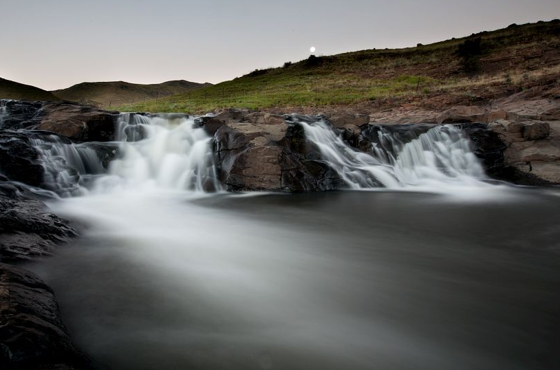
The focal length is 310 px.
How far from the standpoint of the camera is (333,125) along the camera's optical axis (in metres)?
13.2

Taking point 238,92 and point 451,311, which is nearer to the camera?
point 451,311

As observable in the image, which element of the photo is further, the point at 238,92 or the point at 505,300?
the point at 238,92

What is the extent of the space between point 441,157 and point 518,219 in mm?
5977

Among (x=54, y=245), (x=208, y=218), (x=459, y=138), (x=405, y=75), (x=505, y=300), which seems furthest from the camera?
(x=405, y=75)

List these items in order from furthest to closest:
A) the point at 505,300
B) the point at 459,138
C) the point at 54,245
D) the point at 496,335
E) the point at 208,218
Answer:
the point at 459,138
the point at 208,218
the point at 54,245
the point at 505,300
the point at 496,335

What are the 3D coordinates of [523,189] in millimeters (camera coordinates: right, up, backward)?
(7919, -132, -10419)

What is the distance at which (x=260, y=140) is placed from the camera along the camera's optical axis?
9.80 metres

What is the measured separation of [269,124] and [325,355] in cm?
928

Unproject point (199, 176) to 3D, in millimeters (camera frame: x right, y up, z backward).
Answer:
(-2670, 293, -10172)

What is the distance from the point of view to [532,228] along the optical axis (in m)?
6.44

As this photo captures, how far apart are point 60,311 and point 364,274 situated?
337 cm

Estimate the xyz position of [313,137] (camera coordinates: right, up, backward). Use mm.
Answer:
(1230, 1760, -11556)

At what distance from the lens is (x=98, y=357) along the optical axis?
2.26m

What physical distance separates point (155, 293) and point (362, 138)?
36.0 ft

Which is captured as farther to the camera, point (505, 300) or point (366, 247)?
point (366, 247)

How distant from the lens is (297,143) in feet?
35.6

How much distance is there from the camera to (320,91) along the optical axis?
31219 mm

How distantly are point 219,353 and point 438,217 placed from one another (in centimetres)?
637

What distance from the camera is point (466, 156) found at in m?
12.5

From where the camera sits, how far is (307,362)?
7.74 ft

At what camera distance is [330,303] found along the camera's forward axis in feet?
10.9

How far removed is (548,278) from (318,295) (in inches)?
119
